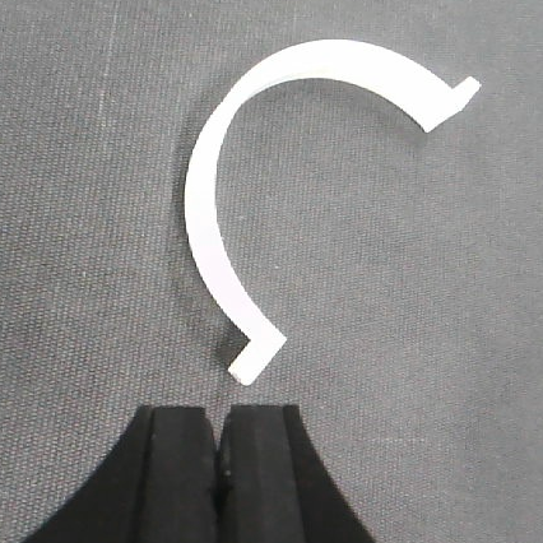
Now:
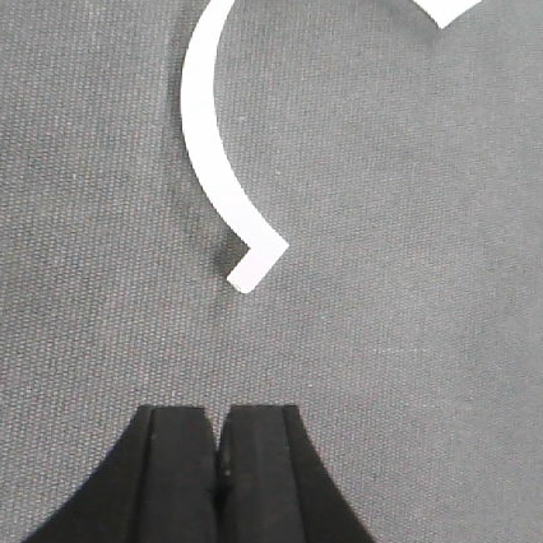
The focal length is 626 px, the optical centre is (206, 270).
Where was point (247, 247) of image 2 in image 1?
[248, 339]
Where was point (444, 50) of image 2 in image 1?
[430, 151]
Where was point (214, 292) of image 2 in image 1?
[216, 383]
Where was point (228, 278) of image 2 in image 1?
[229, 369]
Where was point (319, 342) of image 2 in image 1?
[318, 432]
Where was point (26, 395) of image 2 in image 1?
[31, 489]
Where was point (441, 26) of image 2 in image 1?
[426, 130]
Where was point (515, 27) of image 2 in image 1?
[497, 129]
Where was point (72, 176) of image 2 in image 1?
[81, 274]
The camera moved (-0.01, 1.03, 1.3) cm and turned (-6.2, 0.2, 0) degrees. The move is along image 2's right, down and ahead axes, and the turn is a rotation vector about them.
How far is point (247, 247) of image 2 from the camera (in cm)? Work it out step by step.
Match in image 1: (248, 339)
Lens distortion: small
With the camera's turn undone = (248, 339) rotated by (6.2, -0.2, 0) degrees = (246, 271)
Parallax in y = 271 - 247 = 24 px
Pixels from centre = 271 - 270 = 1 px
Depth = (focal length × move down - pixels from centre × move ahead) / parallax = (626 × 1.03 - 1 × 1.3) / 24 = (644.78 - 1.3) / 24 = 643.48 / 24 = 26.8 cm
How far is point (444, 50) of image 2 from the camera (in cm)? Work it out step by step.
Match in image 1: (430, 151)
Lens distortion: small
With the camera's turn undone = (430, 151) rotated by (6.2, -0.2, 0) degrees = (434, 79)
Parallax in y = 79 - 50 = 29 px
Pixels from centre = 79 - 270 = -191 px
Depth = (focal length × move down - pixels from centre × move ahead) / parallax = (626 × 1.03 - (-191) × 1.3) / 29 = (644.78 - (-248.3)) / 29 = 893.08 / 29 = 30.8 cm
